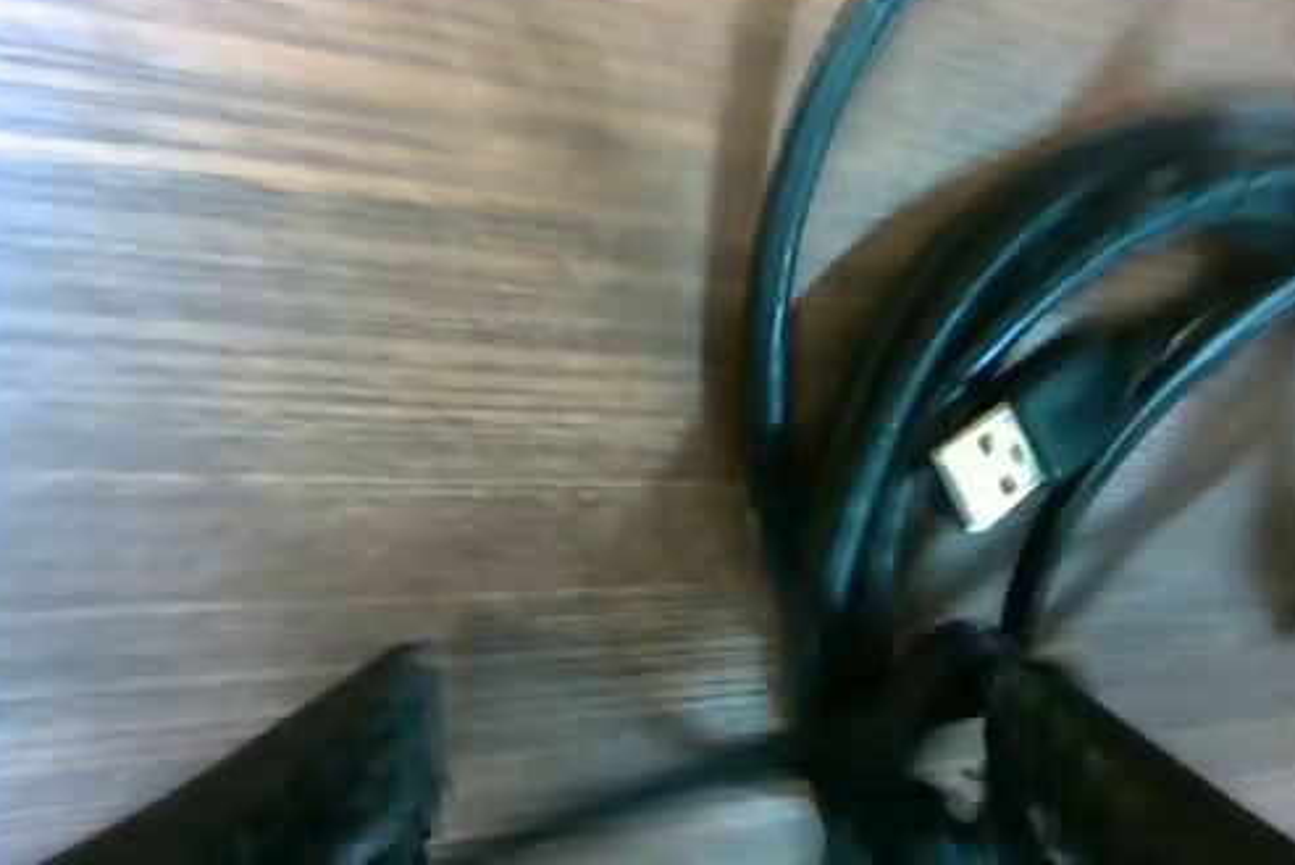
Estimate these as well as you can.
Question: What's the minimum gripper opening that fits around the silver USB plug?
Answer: 1.3 cm

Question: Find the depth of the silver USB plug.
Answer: 11.3 cm

